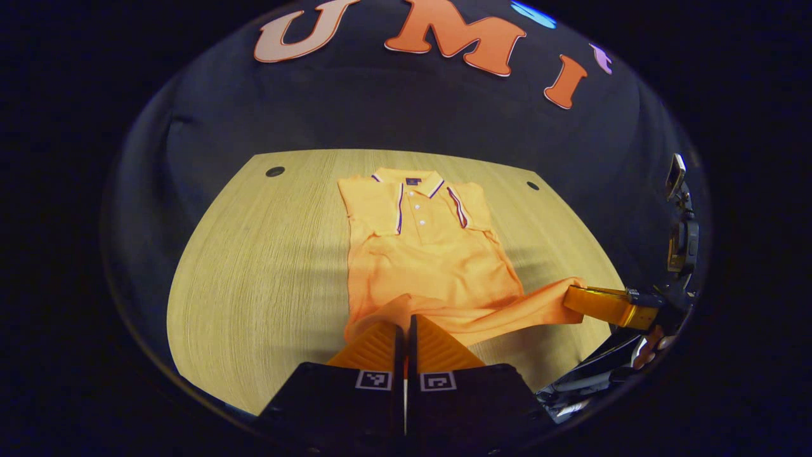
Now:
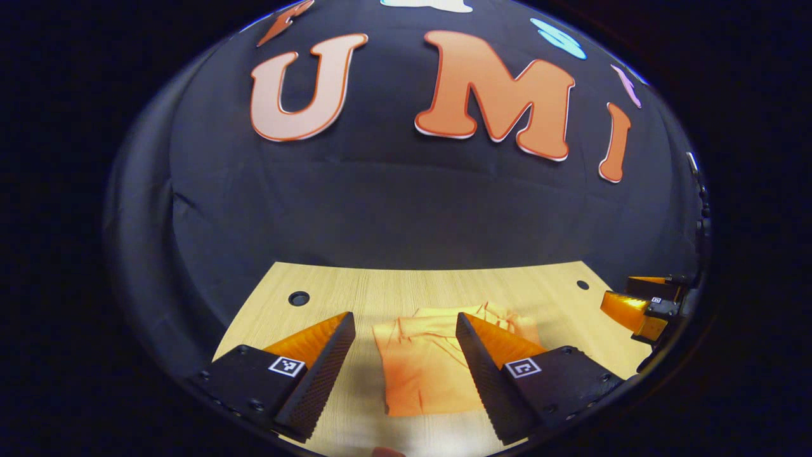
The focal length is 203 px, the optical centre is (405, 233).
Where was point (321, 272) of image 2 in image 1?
[296, 154]
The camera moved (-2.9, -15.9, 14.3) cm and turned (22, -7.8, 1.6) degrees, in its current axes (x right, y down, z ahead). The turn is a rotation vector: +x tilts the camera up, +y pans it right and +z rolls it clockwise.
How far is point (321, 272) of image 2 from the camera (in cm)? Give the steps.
In image 1: (296, 154)
Lens distortion: too large to triangulate
Estimated depth ≈ 48.2 cm
